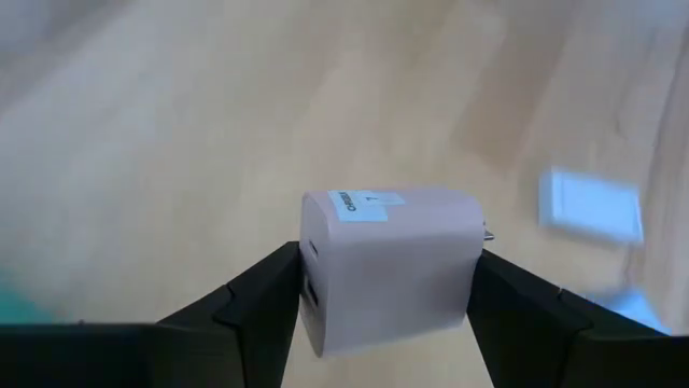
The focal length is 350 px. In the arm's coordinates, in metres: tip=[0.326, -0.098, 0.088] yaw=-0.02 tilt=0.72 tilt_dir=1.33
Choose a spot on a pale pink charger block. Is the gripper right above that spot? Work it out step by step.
Pale pink charger block: pixel (390, 267)
Spot straight below the gripper: (379, 258)
Gap right in the image ≈ -0.005 m, ignoring height (the point only appears right of the landing spot because of the viewpoint)
Gap up in the image ≈ -0.007 m
Image right, in the arm's axes = (cos(yaw), sin(yaw)) = (cos(-0.02), sin(-0.02)) = (1.000, -0.020)
Image up, in the arm's axes = (-sin(yaw), cos(yaw)) = (0.020, 1.000)
Move = gap right × image right + gap up × image up = -0.005 × (1.000, -0.020) + (-0.007) × (0.020, 1.000) = (-0.005, -0.007) m
Target = tip + move = (0.326, -0.098) + (-0.005, -0.007) = (0.321, -0.105) m
Length of the move = √((-0.005)² + (-0.007)²) = 0.009 m
Lined up (within 0.02 m)? 0.009 < 0.02, so yes
